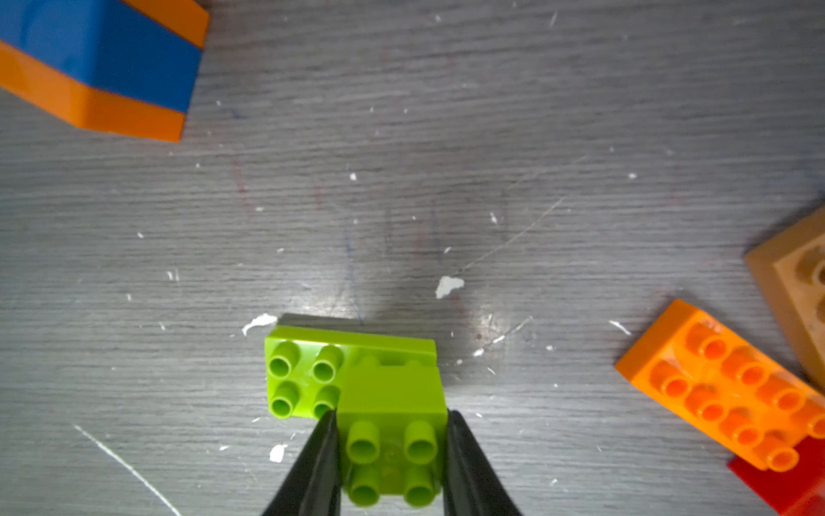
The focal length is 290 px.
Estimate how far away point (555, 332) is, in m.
0.10
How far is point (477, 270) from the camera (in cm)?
10.1
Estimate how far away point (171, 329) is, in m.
0.12
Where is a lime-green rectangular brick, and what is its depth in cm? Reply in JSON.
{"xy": [310, 357], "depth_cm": 10.3}
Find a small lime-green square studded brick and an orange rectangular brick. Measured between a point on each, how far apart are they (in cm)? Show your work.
Small lime-green square studded brick: at (391, 405), depth ≈ 8.1 cm
Orange rectangular brick: at (692, 364), depth ≈ 9.6 cm
Offset across the image ≈ 10.0 cm
Depth offset = 9.6 - 8.1 = 1.5 cm
Straight-line distance = sqrt(offset across the image^2 + depth offset^2) = sqrt(10.0^2 + 1.5^2) = 10.1 cm
